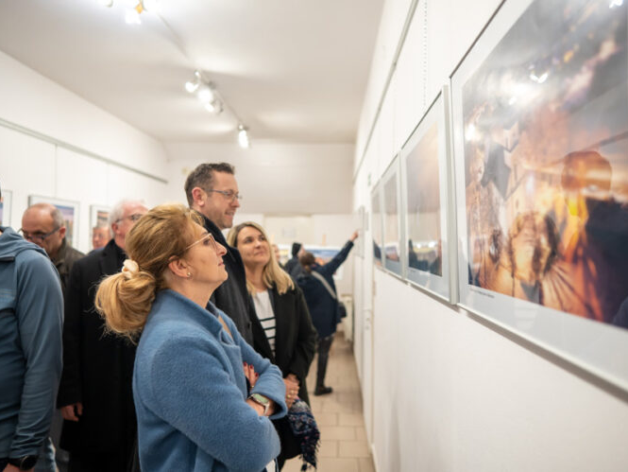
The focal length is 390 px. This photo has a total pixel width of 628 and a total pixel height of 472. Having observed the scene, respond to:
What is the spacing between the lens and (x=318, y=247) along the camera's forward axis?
7.38 metres

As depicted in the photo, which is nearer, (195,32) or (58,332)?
(58,332)

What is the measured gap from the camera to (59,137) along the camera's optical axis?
4.82 meters

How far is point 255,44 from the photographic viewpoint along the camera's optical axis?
3816 mm

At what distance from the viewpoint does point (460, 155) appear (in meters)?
1.00

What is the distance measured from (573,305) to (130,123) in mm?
7091

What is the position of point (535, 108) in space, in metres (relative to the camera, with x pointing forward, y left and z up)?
(0.61, -0.35, 0.20)

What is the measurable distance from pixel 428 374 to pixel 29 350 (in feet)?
5.07

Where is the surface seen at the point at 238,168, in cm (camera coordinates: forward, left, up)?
(783, 150, 133)

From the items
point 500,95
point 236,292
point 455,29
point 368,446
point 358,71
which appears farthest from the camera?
point 358,71

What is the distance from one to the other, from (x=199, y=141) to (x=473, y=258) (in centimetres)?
742

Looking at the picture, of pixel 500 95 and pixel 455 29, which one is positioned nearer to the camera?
pixel 500 95

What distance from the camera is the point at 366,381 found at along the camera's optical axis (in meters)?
3.98

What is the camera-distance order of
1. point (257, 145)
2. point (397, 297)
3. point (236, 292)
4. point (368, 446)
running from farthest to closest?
point (257, 145) → point (368, 446) → point (397, 297) → point (236, 292)

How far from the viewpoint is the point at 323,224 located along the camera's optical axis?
26.9 feet

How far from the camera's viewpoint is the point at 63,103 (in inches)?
194

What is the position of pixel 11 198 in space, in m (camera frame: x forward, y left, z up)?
(4.06, 3.07, 0.38)

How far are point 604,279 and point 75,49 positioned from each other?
15.7ft

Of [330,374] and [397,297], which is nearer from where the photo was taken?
[397,297]

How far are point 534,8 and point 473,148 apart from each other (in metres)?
0.33

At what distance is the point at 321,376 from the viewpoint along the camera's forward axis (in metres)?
4.89

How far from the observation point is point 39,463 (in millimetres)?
1867

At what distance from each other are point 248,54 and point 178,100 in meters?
1.82
